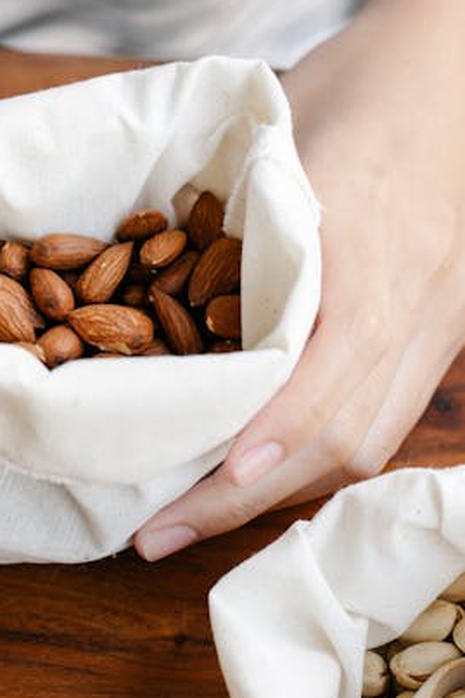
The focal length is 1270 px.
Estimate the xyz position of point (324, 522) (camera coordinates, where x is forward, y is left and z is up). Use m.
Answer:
(0.47, -0.03, -0.06)

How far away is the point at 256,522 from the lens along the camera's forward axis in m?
0.54

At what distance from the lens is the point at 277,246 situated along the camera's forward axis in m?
0.44

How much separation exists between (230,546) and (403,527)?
0.10 metres

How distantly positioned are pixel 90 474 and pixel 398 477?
115 mm

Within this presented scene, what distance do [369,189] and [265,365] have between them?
15 centimetres

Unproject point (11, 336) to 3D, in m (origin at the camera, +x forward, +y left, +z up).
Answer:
(0.46, 0.08, 0.00)

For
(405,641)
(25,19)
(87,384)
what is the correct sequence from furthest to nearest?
1. (25,19)
2. (405,641)
3. (87,384)

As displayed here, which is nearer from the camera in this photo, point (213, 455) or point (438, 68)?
point (213, 455)

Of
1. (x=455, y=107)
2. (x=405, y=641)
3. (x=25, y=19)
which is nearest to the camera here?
(x=405, y=641)

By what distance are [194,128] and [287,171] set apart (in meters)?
0.06

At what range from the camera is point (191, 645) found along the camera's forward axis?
0.50 meters

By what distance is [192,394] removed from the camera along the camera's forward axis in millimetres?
409

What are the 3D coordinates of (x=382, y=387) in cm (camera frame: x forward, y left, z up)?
(52, -6, -2)

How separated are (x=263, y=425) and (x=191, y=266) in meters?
0.08

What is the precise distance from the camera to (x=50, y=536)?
1.56ft

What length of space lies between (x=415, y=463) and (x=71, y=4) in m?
0.40

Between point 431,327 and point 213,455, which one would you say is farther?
point 431,327

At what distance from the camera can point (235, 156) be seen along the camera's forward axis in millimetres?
490

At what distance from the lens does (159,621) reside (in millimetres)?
510

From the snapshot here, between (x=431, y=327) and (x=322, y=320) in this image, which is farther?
(x=431, y=327)

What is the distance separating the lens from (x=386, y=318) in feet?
1.60

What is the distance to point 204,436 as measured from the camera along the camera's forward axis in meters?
0.42
